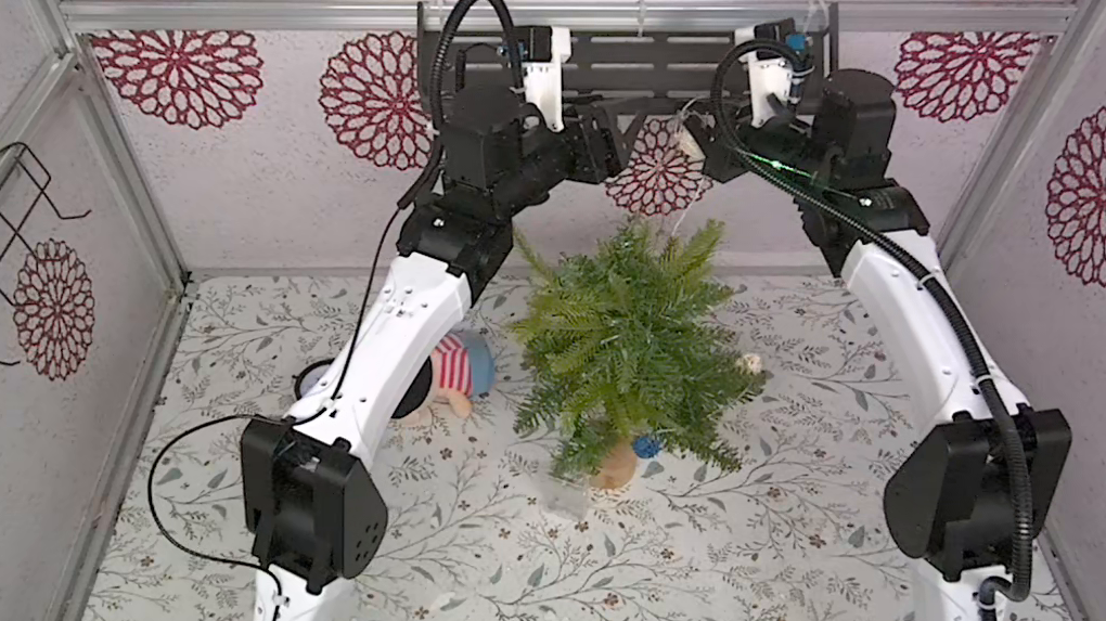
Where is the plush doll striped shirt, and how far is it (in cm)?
(463, 363), 104.7 cm
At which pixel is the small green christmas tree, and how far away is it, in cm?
(627, 344), 76.4 cm
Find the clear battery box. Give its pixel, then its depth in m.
(554, 495), 0.962 m
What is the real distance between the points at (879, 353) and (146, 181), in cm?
106.1
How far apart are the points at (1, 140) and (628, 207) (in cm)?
79.3
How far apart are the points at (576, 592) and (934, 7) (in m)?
0.806
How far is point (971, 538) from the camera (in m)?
0.587
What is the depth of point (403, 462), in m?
1.031
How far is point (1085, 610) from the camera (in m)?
0.956
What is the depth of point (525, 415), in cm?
82.8
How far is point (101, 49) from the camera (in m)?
0.993
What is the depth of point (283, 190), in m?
1.162
